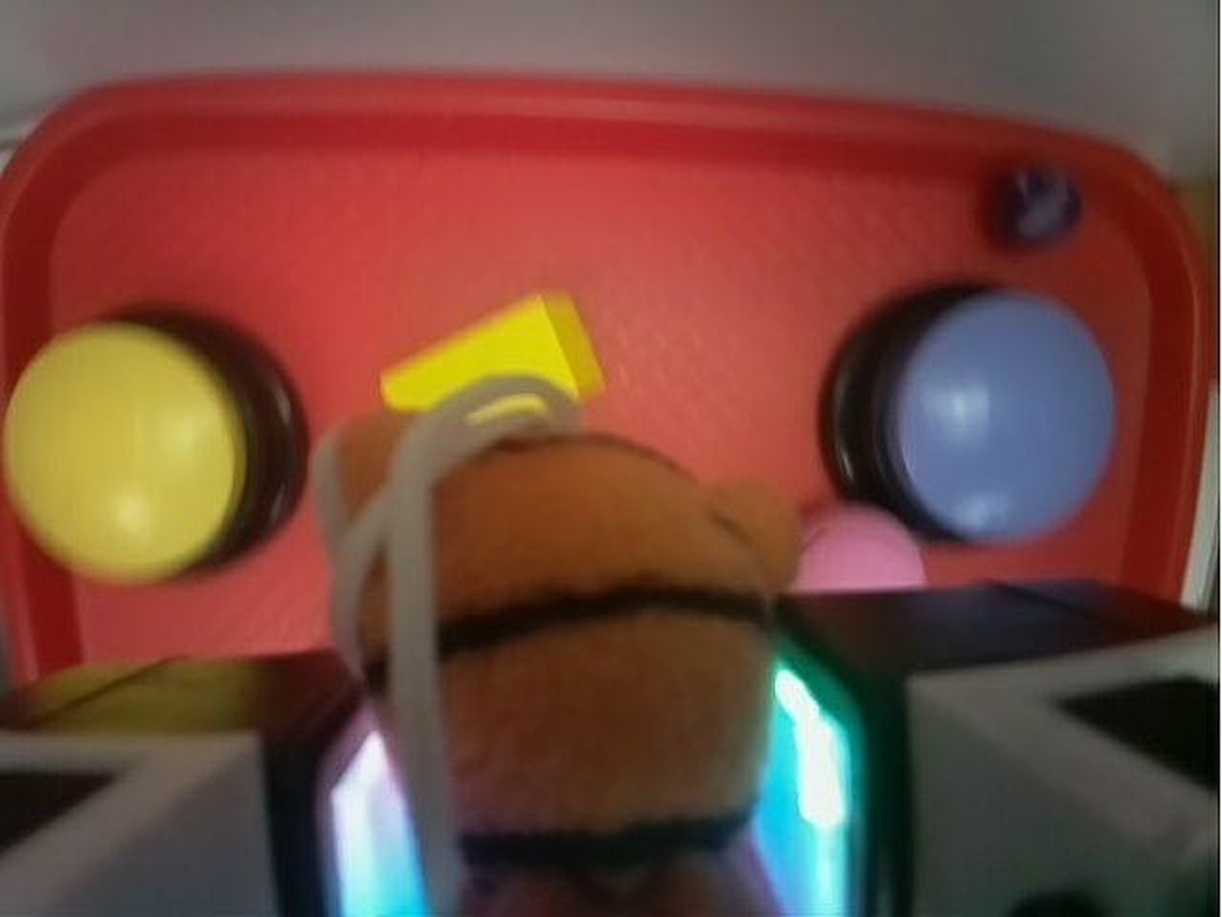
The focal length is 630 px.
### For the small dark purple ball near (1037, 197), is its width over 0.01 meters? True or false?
true

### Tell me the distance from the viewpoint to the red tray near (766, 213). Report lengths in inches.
7.6 inches

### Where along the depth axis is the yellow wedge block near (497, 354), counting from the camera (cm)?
17.4 centimeters

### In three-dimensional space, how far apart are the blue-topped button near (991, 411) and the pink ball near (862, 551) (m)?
0.052 meters

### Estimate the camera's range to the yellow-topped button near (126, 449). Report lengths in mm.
162 millimeters

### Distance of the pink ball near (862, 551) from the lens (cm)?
17.5 centimeters

